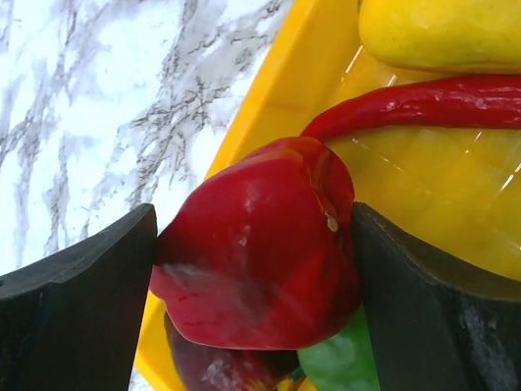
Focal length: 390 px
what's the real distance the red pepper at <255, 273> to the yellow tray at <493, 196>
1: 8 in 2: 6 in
2
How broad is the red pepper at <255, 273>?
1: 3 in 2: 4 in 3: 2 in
1
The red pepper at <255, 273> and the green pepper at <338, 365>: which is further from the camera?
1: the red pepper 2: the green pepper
2
